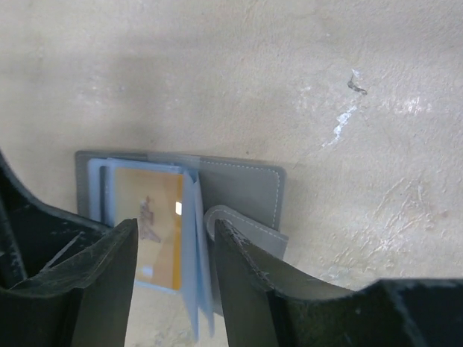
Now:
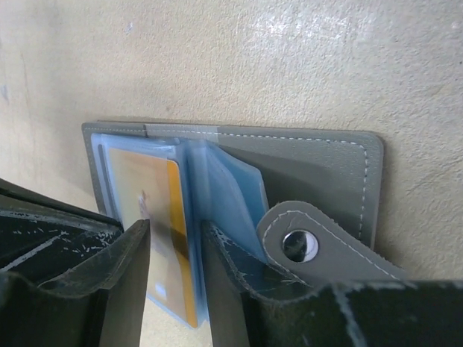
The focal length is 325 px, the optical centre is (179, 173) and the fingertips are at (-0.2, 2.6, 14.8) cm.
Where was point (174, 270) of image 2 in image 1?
[166, 251]
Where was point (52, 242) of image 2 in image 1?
[76, 240]
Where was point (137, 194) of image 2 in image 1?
[141, 199]
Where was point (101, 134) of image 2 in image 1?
[105, 158]
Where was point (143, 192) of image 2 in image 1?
[147, 198]
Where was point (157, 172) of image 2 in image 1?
[166, 183]
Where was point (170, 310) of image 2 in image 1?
[155, 285]
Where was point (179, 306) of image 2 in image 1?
[166, 279]
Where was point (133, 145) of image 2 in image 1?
[143, 165]
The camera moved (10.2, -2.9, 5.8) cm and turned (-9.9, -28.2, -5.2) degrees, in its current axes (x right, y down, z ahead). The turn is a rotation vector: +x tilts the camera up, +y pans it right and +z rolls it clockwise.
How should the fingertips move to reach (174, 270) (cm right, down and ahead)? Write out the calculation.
In image 1: (166, 251)
Lens distortion: small
Corrected for the turn = (166, 251) rotated by (9.9, 28.2, 5.2) degrees = (330, 204)
Shift in x = 330 - 174 = 156 px
Pixels from centre = 330 - 179 = 151 px
Depth = (focal length · move right - pixels from centre · move ahead) / shift = (325 · 10.2 - 151 · 5.8) / 156 = (3315 - 875.8) / 156 = 2439.2 / 156 = 15.6 cm
Right of the camera = (x - centre x) · depth / focal length = (174 - 179) · 15.6 / 325 = -0.2 cm
Down from the camera = (y - centre y) · depth / focal length = (270 - 173) · 15.6 / 325 = 4.7 cm
Offset = (right, down, depth) - fingertips = (-0.2, 4.7, 15.6) - (-0.2, 2.6, 14.8) = (0.0, 2.1, 0.8) cm
Is that point where the fingertips would close? no
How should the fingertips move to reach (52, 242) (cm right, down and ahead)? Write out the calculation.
In image 1: (76, 240)
Lens distortion: small
Corrected for the turn = (76, 240) rotated by (9.9, 28.2, 5.2) degrees = (238, 179)
Shift in x = 238 - 52 = 186 px
Pixels from centre = 238 - 179 = 59 px
Depth = (focal length · move right - pixels from centre · move ahead) / shift = (325 · 10.2 - 59 · 5.8) / 186 = (3315 - 342.2) / 186 = 2972.8 / 186 = 16.0 cm
Right of the camera = (x - centre x) · depth / focal length = (52 - 179) · 16.0 / 325 = -6.3 cm
Down from the camera = (y - centre y) · depth / focal length = (242 - 173) · 16.0 / 325 = 3.4 cm
Offset = (right, down, depth) - fingertips = (-6.3, 3.4, 16.0) - (-0.2, 2.6, 14.8) = (-6.1, 0.8, 1.2) cm
Is that point where the fingertips would close? no
